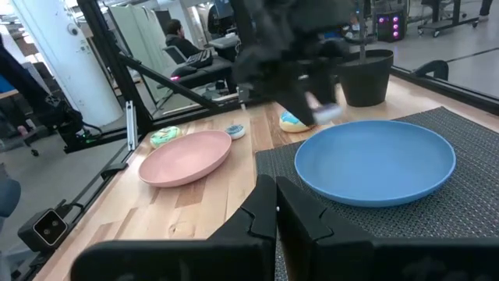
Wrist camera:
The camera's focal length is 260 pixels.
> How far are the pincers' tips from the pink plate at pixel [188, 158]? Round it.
Something like 45 cm.
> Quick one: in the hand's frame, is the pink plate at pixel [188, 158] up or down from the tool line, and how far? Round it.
Move the gripper 16 cm down.
